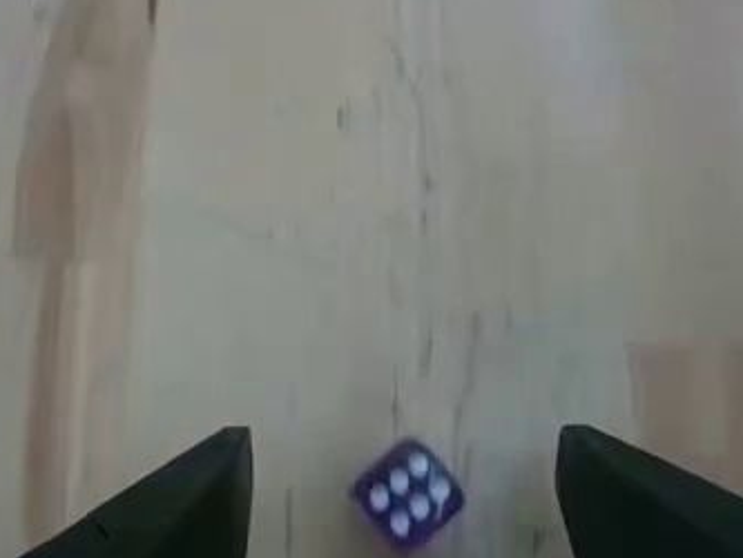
> Distance of the tiny purple die at x=402, y=501 from the lens?
A. 5.1 centimetres B. 11.2 centimetres
B
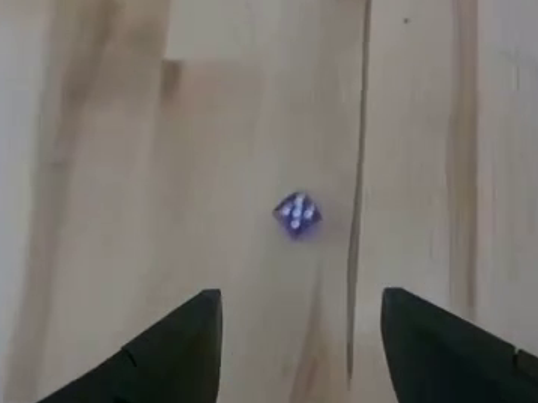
> Distance of the tiny purple die at x=298, y=215 from the lens?
A. 18.8 centimetres B. 11.5 centimetres C. 50.4 centimetres D. 30.8 centimetres
A
